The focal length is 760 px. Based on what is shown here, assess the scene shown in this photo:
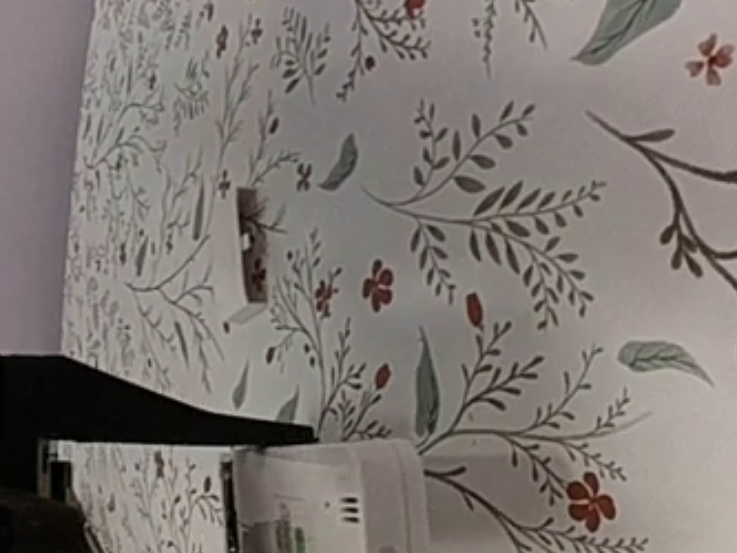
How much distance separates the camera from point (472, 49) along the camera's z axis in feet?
0.685

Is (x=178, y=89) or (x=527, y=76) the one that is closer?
(x=527, y=76)

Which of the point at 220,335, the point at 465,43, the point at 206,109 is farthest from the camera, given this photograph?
the point at 206,109

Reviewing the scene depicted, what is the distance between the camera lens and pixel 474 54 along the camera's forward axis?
208 millimetres

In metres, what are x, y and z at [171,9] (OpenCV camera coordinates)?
(-0.127, -0.172, 0.457)

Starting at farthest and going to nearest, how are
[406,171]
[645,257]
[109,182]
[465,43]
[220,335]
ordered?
[109,182], [220,335], [406,171], [465,43], [645,257]

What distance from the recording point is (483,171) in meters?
0.204

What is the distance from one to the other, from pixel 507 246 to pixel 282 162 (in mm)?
140

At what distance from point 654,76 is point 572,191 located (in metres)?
0.035

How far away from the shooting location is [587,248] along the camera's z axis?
172 millimetres

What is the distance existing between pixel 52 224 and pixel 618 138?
70.0 cm

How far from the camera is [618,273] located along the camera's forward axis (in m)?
0.164

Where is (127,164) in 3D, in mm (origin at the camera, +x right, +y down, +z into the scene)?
(-176, -81, 529)

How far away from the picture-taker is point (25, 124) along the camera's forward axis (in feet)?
2.351

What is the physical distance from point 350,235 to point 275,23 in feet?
0.398

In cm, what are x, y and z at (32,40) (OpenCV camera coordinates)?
(-35.1, -24.3, 70.8)

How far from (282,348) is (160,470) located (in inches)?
7.26

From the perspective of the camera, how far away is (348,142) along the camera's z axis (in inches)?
10.39

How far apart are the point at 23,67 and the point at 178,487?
0.516 meters

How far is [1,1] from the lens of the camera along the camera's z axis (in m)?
0.686

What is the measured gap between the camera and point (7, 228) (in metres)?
0.723

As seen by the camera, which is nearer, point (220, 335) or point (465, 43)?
point (465, 43)

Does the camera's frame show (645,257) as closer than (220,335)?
Yes
